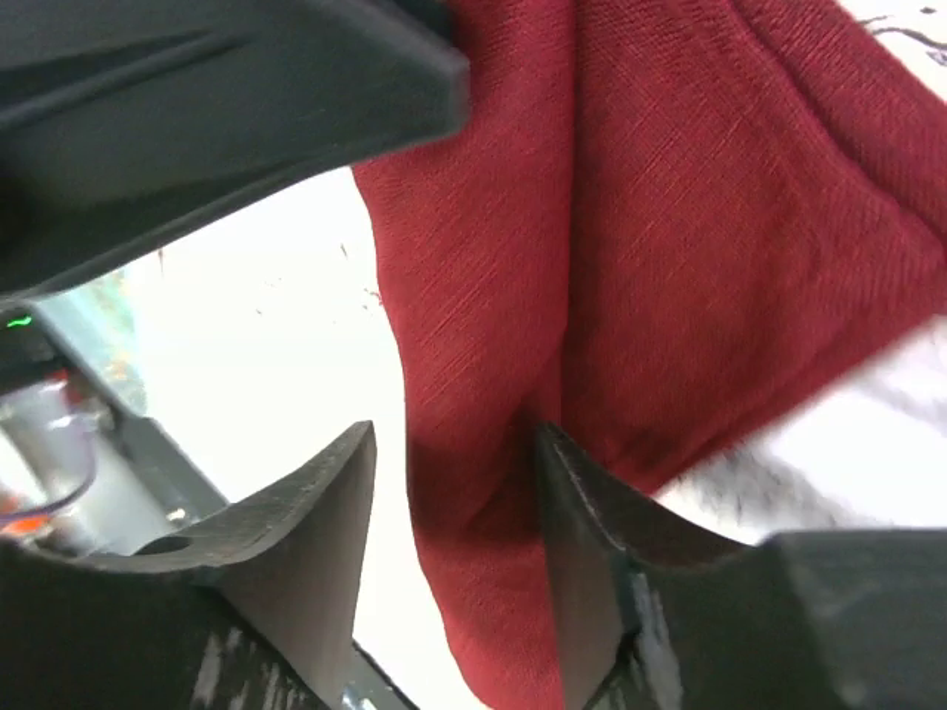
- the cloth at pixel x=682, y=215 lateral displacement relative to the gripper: Right 1.9 in.
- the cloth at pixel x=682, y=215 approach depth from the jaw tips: 0.6 in.
